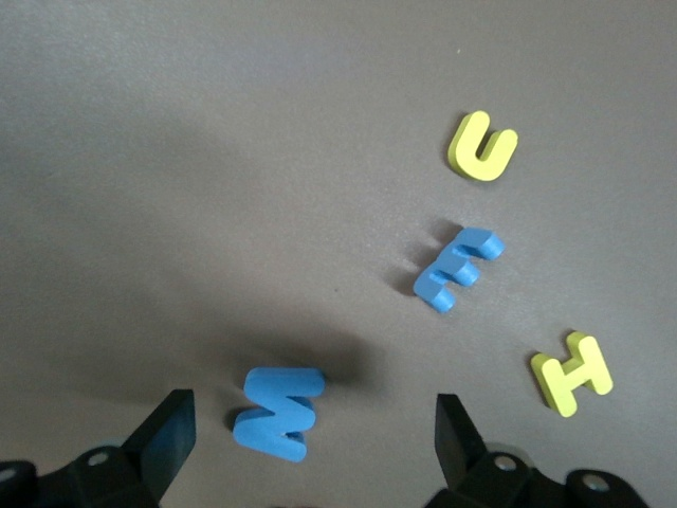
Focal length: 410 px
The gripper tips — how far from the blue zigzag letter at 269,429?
2.0cm
